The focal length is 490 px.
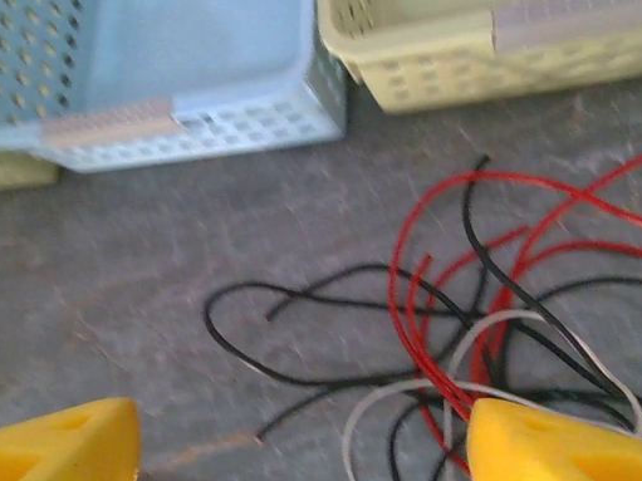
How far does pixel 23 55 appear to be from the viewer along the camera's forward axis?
11.82 inches

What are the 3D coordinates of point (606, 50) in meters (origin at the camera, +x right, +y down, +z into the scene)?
(0.117, -0.078, 0.204)

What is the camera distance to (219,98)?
0.204 meters

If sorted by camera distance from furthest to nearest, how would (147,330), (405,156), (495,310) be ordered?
(147,330) > (405,156) > (495,310)

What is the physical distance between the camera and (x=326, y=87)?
0.741 feet

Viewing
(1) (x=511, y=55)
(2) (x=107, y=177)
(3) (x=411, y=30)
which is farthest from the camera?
(2) (x=107, y=177)

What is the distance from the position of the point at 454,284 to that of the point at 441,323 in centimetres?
2.0

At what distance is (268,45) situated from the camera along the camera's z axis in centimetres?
30.0

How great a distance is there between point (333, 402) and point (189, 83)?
216 mm

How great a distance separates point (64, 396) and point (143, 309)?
78mm

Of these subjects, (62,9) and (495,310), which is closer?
(495,310)

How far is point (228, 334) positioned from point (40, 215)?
0.174 m

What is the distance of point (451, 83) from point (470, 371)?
5.26 inches

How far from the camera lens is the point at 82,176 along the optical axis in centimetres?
33.4

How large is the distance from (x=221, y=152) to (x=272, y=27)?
0.086 m

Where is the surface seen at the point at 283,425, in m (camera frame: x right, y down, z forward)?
(-0.020, 0.096, 0.256)

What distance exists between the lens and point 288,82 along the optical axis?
19.5 cm

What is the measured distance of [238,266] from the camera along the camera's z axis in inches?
11.10

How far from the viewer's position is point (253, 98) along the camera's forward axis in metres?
0.198

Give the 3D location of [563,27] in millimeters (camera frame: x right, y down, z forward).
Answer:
(83, -73, 170)

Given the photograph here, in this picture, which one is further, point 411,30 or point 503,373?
point 503,373

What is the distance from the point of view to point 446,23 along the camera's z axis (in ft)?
0.588
